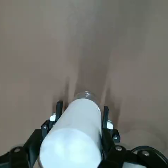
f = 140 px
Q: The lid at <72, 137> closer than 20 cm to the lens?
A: yes
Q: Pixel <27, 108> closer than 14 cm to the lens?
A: no
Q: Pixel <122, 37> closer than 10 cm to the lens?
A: no
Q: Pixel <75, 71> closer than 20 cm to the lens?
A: no
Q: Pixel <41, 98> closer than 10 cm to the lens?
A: no
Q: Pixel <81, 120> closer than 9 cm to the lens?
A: no
